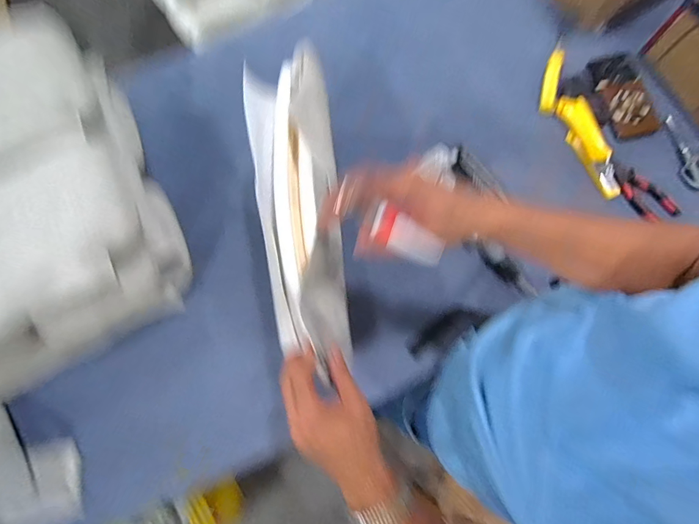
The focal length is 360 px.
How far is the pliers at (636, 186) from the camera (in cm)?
61.9
